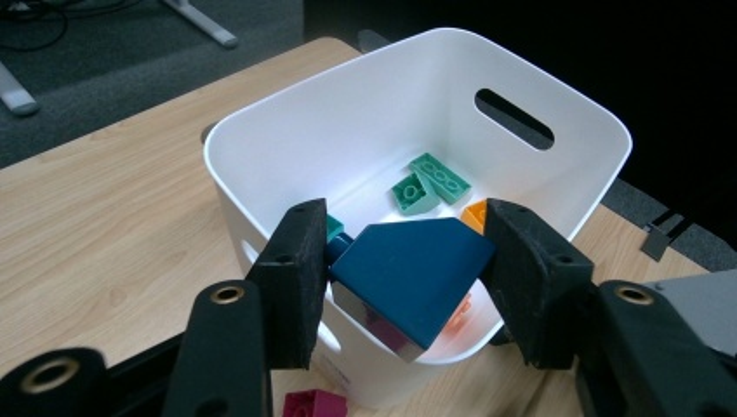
Between the white bin at (558, 105) and the dark blue block at (409, 280), the one that comes first in depth is the dark blue block.
The point at (586, 186) has a depth from the camera of 290 mm.
The point at (345, 122) lies at roughly 305 mm from the camera.
Between the point at (106, 146) and the point at (350, 287), the nearer to the camera turns out to be the point at (350, 287).
